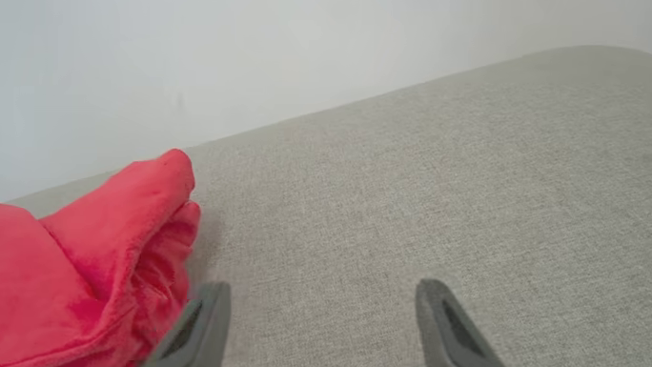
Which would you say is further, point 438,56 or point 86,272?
point 438,56

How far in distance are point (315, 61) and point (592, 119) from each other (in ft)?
1.086

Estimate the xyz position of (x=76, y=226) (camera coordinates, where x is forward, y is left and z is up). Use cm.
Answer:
(20.4, 10.8, -1.9)

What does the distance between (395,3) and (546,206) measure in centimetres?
36.9

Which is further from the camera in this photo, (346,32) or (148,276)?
(346,32)

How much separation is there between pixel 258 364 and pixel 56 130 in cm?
49.2

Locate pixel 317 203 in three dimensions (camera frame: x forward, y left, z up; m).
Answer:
(0.267, 0.004, -0.012)

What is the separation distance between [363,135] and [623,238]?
181 mm

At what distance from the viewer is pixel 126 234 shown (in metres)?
0.185

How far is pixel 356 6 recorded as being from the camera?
0.529m

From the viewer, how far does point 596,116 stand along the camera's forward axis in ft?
0.952

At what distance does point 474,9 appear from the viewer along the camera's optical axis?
0.536 m

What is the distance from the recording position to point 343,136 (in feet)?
1.118

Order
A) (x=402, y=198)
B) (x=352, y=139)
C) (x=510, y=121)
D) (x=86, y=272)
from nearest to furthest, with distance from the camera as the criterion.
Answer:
(x=86, y=272)
(x=402, y=198)
(x=510, y=121)
(x=352, y=139)

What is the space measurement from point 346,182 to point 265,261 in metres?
0.074

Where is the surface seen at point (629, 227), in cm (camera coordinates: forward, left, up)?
(20.1, -13.4, -1.9)

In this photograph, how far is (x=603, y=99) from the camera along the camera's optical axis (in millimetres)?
310

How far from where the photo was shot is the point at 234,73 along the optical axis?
55.0 centimetres

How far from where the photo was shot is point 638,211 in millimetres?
208

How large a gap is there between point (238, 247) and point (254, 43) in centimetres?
34.6

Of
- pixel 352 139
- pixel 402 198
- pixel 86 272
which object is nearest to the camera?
pixel 86 272

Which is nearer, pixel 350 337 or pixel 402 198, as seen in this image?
pixel 350 337

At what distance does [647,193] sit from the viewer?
0.217 meters
